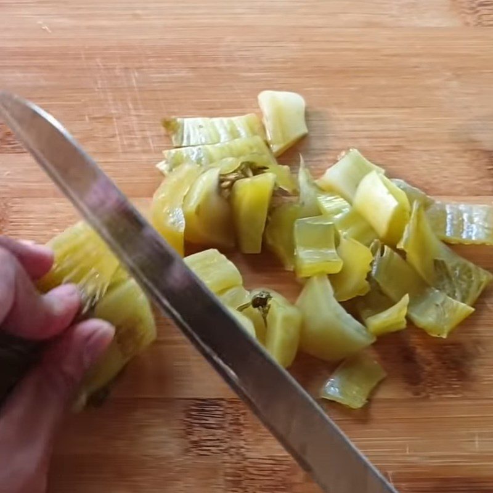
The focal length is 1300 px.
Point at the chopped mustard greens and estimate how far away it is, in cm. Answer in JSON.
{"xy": [212, 129], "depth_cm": 46.3}
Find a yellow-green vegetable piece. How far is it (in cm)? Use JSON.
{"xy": [126, 337], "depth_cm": 42.2}
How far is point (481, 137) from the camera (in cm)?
46.7
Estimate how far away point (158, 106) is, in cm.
46.9
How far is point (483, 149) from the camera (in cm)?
46.5
